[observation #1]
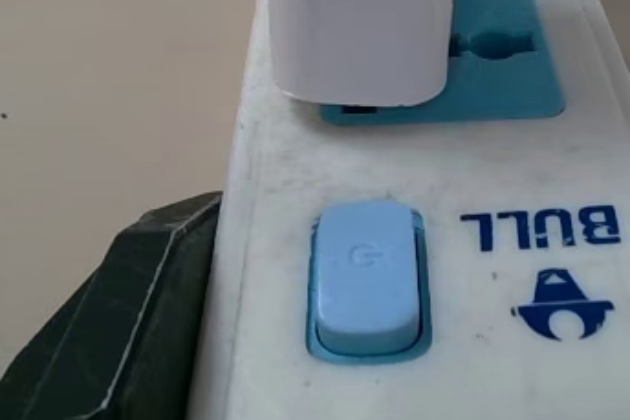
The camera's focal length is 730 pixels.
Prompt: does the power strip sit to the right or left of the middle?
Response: right

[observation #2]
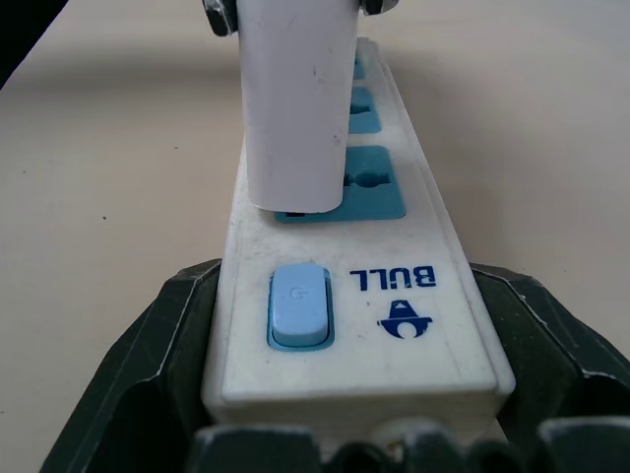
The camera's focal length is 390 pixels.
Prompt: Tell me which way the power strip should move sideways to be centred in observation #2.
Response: left

